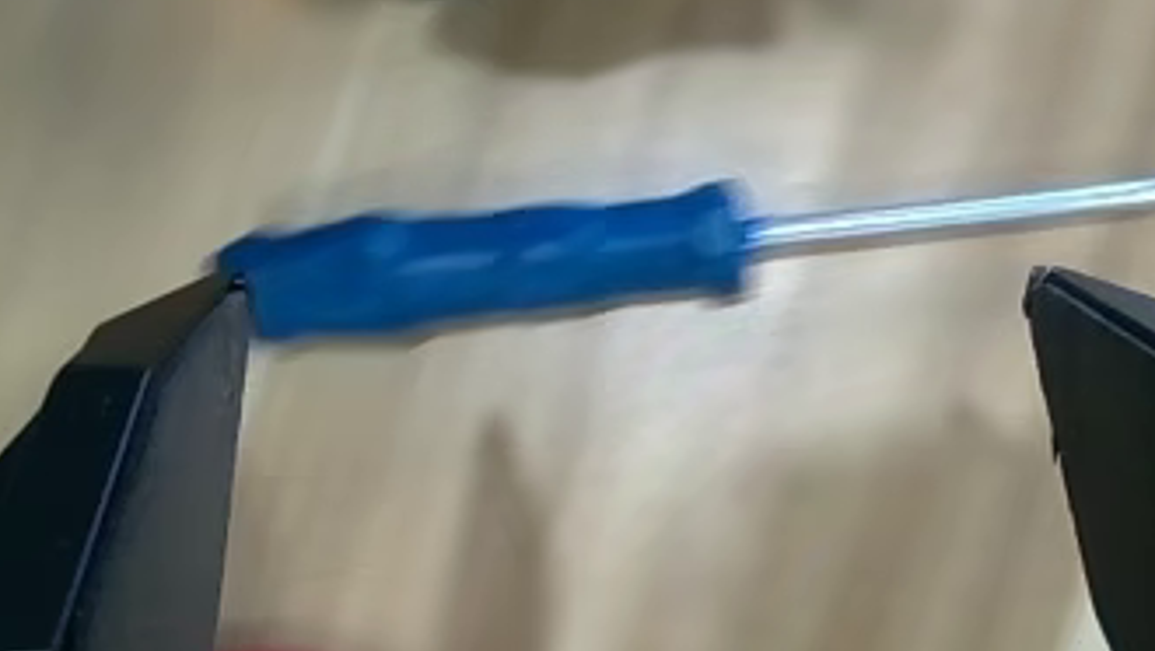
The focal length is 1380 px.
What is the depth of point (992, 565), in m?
0.214
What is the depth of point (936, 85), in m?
0.224
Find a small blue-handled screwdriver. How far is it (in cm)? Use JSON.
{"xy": [369, 278], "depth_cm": 22.5}
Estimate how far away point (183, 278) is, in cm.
24.6
